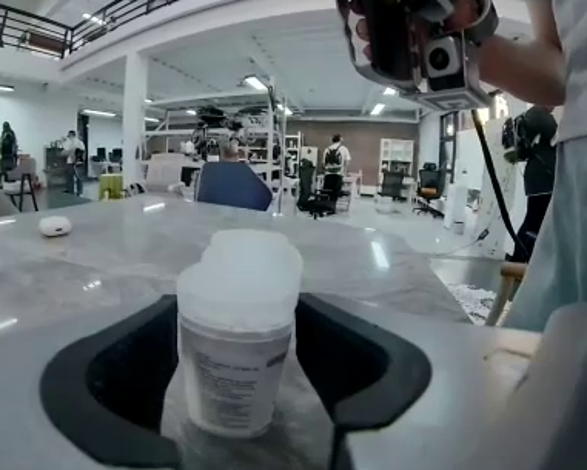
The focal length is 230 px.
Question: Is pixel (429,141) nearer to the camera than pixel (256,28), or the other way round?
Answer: pixel (256,28)

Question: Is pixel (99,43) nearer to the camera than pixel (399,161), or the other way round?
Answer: pixel (99,43)

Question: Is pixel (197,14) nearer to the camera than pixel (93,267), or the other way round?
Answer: pixel (93,267)

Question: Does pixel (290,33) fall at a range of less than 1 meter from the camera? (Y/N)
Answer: N

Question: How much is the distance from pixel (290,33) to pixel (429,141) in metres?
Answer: approx. 4.76 meters

